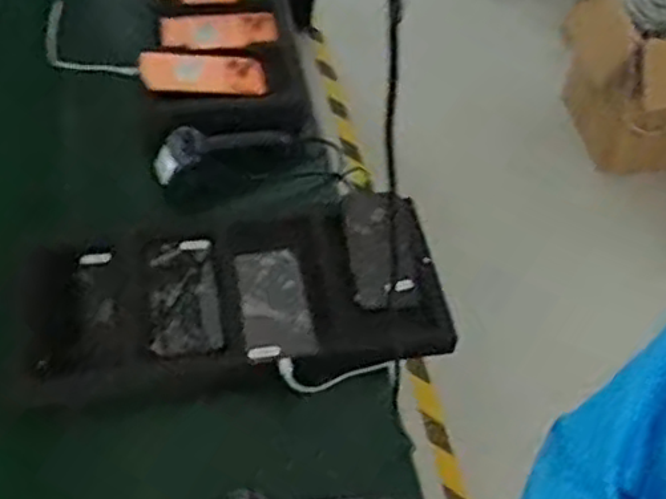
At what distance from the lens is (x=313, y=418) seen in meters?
0.871

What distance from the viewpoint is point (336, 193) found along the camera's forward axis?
1.078 meters

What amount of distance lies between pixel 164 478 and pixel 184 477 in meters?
0.020

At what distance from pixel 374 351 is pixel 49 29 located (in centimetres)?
54.8

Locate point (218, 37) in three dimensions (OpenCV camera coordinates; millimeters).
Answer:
(-171, -316, 1232)

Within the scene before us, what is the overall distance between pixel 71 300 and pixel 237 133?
13.16 inches

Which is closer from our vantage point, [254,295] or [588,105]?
[254,295]

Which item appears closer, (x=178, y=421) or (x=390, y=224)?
(x=178, y=421)

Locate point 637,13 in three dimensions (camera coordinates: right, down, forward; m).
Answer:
(0.618, -0.479, 1.679)

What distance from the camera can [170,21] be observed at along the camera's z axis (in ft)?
4.101

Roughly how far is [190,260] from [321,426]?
0.844ft

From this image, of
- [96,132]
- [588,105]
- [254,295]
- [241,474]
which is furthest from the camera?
[588,105]

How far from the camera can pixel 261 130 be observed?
1.109 metres

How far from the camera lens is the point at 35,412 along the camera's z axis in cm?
84.7

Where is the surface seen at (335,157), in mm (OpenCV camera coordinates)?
(4, -125, 1116)

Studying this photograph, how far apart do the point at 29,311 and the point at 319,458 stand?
1.127 ft

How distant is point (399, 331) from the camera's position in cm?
93.4

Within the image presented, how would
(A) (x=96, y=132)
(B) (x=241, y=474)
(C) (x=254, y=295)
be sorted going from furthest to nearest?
(A) (x=96, y=132), (C) (x=254, y=295), (B) (x=241, y=474)

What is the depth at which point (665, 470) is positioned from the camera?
398mm

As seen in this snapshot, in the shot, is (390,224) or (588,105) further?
(588,105)

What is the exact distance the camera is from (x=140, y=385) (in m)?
0.879

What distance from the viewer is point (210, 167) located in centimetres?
107.6

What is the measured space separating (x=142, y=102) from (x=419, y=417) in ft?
2.901
